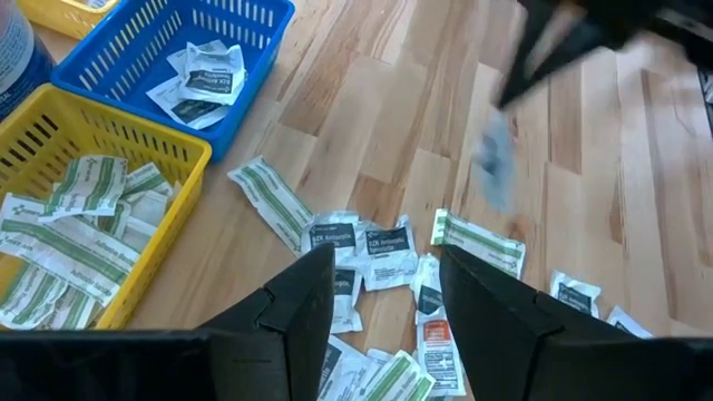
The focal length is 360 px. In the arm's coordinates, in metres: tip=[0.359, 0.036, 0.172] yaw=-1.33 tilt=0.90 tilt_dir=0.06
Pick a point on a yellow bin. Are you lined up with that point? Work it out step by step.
Yellow bin: pixel (60, 127)
Spot straight below the gripper: (321, 349)
Gap right in the image ≈ -0.188 m
Gap up in the image ≈ 0.126 m
Image right, in the arm's axes = (cos(yaw), sin(yaw)) = (cos(-1.33), sin(-1.33)) = (0.238, -0.971)
Image up, in the arm's axes = (-sin(yaw), cos(yaw)) = (0.971, 0.238)
Move = gap right × image right + gap up × image up = -0.188 × (0.238, -0.971) + 0.126 × (0.971, 0.238) = (0.078, 0.213) m
New position = tip + move = (0.359, 0.036) + (0.078, 0.213) = (0.437, 0.249) m
Distance to move = √(0.078² + 0.213²) = 0.227 m
Lined up (within 0.02 m)? 0.227 ≥ 0.02, so no
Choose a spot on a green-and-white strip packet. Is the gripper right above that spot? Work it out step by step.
Green-and-white strip packet: pixel (498, 250)
Spot straight below the gripper: (321, 349)
Gap right in the image ≈ 0.148 m
Gap up in the image ≈ 0.084 m
Image right, in the arm's axes = (cos(yaw), sin(yaw)) = (cos(-1.33), sin(-1.33)) = (0.238, -0.971)
Image up, in the arm's axes = (-sin(yaw), cos(yaw)) = (0.971, 0.238)
Move = gap right × image right + gap up × image up = 0.148 × (0.238, -0.971) + 0.084 × (0.971, 0.238) = (0.117, -0.124) m
New position = tip + move = (0.359, 0.036) + (0.117, -0.124) = (0.476, -0.088) m
Distance to move = √(0.117² + (-0.124)²) = 0.170 m
Lined up (within 0.02 m)? 0.170 ≥ 0.02, so no
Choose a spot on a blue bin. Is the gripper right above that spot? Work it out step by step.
Blue bin: pixel (115, 66)
Spot straight below the gripper: (321, 349)
Gap right in the image ≈ -0.172 m
Gap up in the image ≈ 0.185 m
Image right, in the arm's axes = (cos(yaw), sin(yaw)) = (cos(-1.33), sin(-1.33)) = (0.238, -0.971)
Image up, in the arm's axes = (-sin(yaw), cos(yaw)) = (0.971, 0.238)
Move = gap right × image right + gap up × image up = -0.172 × (0.238, -0.971) + 0.185 × (0.971, 0.238) = (0.139, 0.211) m
New position = tip + move = (0.359, 0.036) + (0.139, 0.211) = (0.498, 0.247) m
Distance to move = √(0.139² + 0.211²) = 0.253 m
Lined up (within 0.02 m)? 0.253 ≥ 0.02, so no
